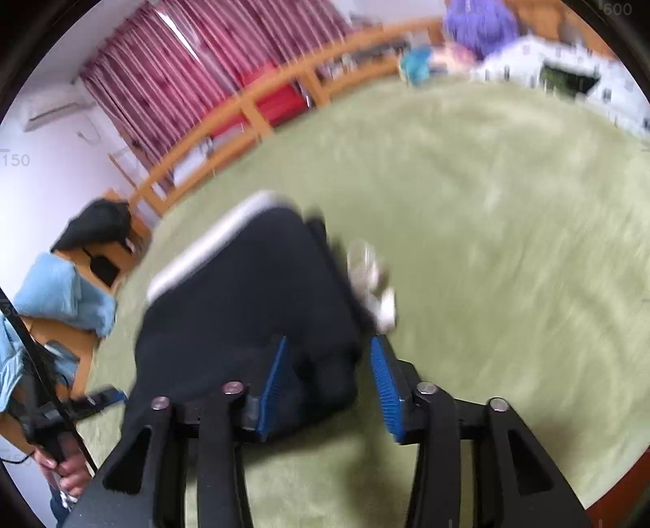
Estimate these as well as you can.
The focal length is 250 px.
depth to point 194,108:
1751 mm.
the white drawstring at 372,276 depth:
230 mm.
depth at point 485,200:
232 mm.
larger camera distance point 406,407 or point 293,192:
Point 293,192.
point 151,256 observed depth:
837 mm.
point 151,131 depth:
1755 mm.
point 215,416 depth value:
61 mm.
